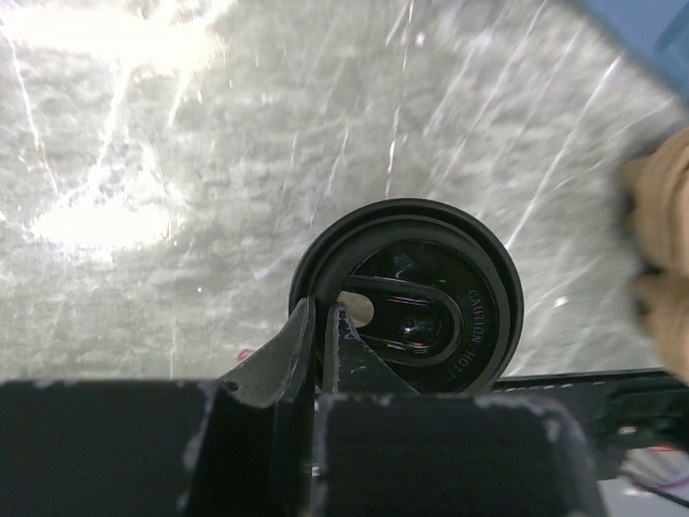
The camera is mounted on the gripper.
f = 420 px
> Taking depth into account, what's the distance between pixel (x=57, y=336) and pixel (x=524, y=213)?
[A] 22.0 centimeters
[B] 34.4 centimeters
[B]
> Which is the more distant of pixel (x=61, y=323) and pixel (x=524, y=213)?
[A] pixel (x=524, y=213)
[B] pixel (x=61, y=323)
[A]
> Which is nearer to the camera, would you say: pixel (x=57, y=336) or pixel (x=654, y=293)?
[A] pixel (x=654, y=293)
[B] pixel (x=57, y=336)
[B]
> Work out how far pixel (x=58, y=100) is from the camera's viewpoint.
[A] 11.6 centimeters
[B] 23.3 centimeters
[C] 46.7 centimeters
[B]
